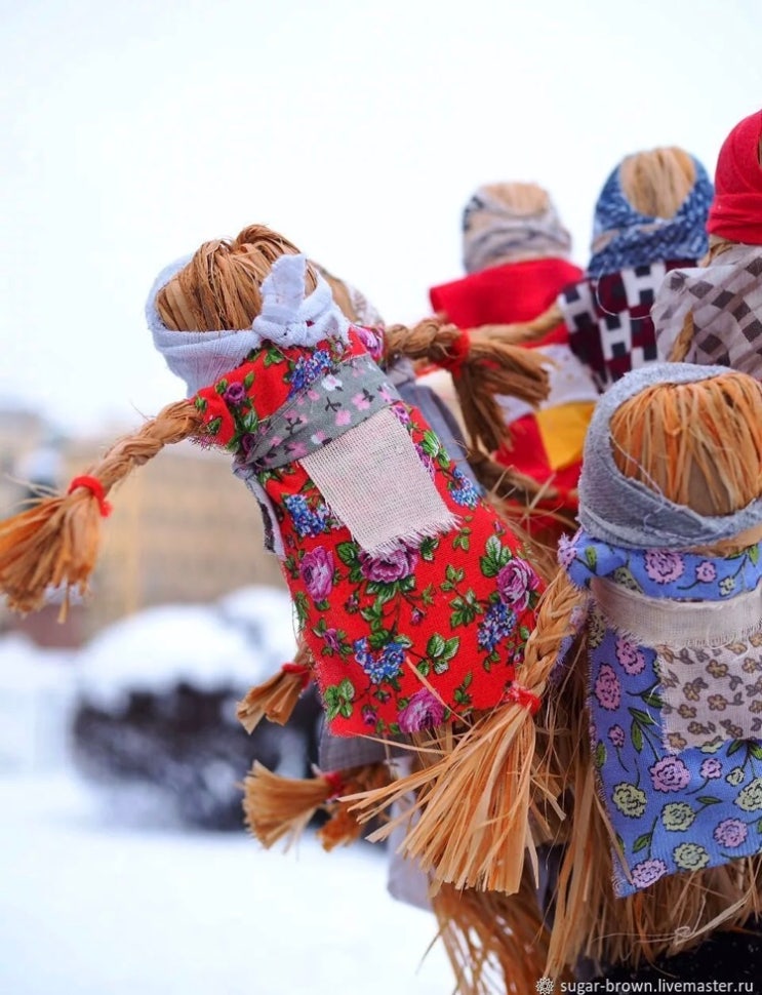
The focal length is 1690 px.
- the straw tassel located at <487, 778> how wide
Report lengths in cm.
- 4.7 centimetres
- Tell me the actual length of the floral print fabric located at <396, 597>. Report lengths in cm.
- 13.2 centimetres
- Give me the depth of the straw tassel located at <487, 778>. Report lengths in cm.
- 50.4 centimetres
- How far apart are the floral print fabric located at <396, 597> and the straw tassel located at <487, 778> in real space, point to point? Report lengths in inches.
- 2.6 inches
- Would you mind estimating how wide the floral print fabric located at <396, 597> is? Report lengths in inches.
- 2.8 inches
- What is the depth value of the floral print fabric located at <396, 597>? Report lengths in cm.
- 53.3 centimetres
